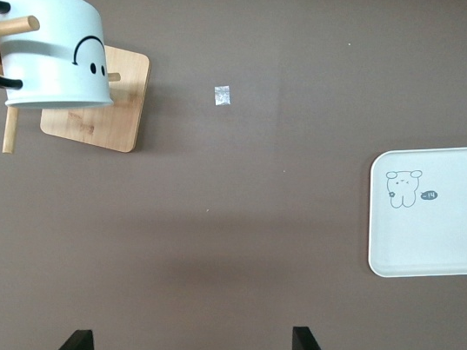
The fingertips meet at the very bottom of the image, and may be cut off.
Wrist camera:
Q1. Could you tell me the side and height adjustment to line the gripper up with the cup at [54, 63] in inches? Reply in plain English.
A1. Move 4.9 in left and 6.8 in up to align with the cup at [54, 63].

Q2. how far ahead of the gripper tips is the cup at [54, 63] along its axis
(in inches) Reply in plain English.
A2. About 5.1 in.

